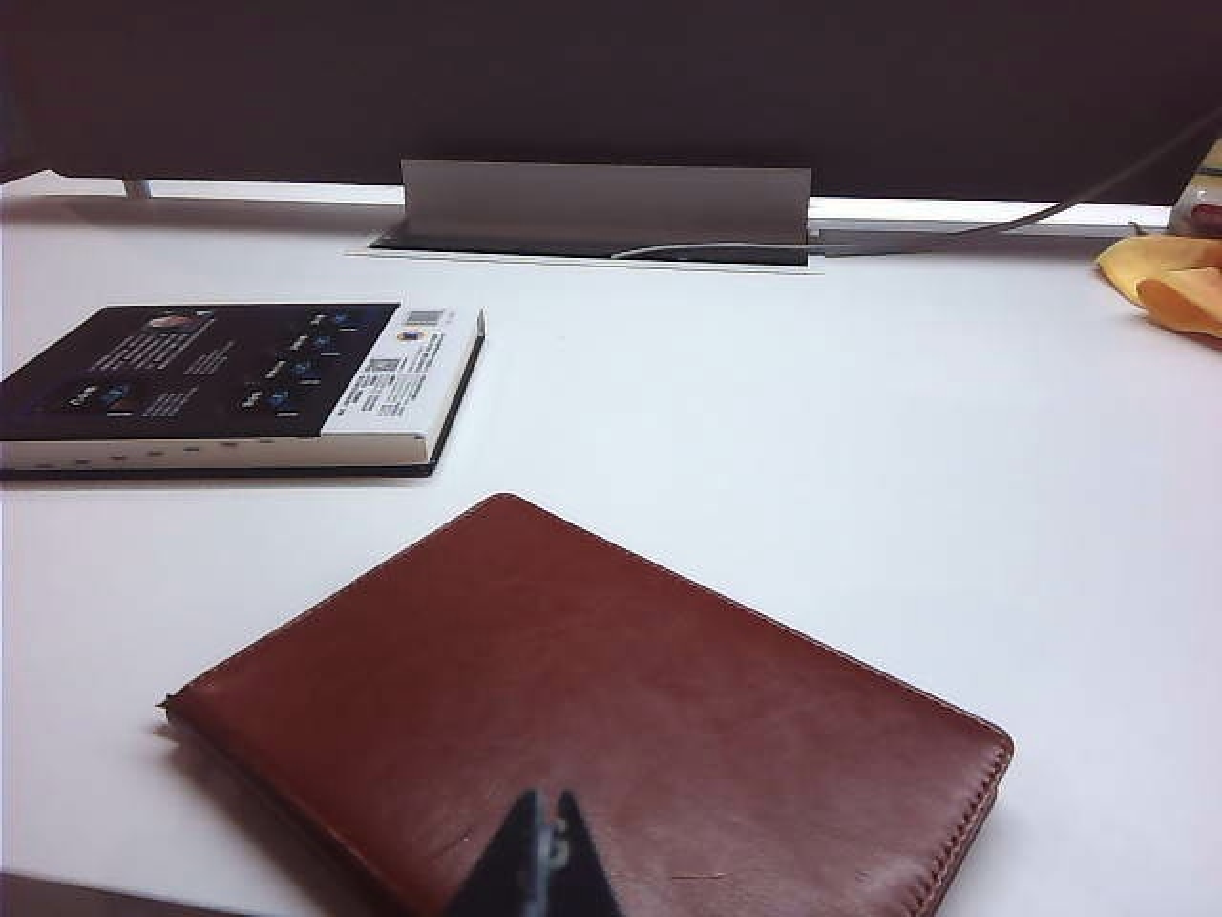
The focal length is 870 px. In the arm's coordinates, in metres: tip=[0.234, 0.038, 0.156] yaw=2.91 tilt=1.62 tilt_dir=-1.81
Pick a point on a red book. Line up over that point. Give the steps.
Red book: pixel (613, 717)
Going straight down, the gripper lands: below the picture
Offset right in the picture: about -0.004 m
Offset up in the picture: about 0.126 m
Picture right, in the arm's axes = (cos(yaw), sin(yaw)) = (cos(2.91), sin(2.91)) = (-0.973, 0.230)
Picture up, in the arm's axes = (-sin(yaw), cos(yaw)) = (-0.230, -0.973)
Move = offset right * picture right + offset up * picture up = -0.004 * (-0.973, 0.230) + 0.126 * (-0.230, -0.973) = (-0.025, -0.124) m
Target = tip + move = (0.234, 0.038) + (-0.025, -0.124) = (0.209, -0.086) m
Length of the move = sqrt((-0.025)^2 + (-0.124)^2) = 0.126 m
Lined up to begin with (within 0.02 m)? 0.126 >= 0.02, so no
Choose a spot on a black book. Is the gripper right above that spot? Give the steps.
Black book: pixel (212, 371)
Going straight down, the gripper lands: below the picture
Offset right in the picture: about -0.230 m
Offset up in the picture: about 0.370 m
Picture right, in the arm's axes = (cos(yaw), sin(yaw)) = (cos(2.91), sin(2.91)) = (-0.973, 0.230)
Picture up, in the arm's axes = (-sin(yaw), cos(yaw)) = (-0.230, -0.973)
Move = offset right * picture right + offset up * picture up = -0.230 * (-0.973, 0.230) + 0.370 * (-0.230, -0.973) = (0.139, -0.413) m
Target = tip + move = (0.234, 0.038) + (0.139, -0.413) = (0.373, -0.375) m
Length of the move = sqrt(0.139^2 + (-0.413)^2) = 0.436 m
Lined up (within 0.02 m)? 0.436 >= 0.02, so no
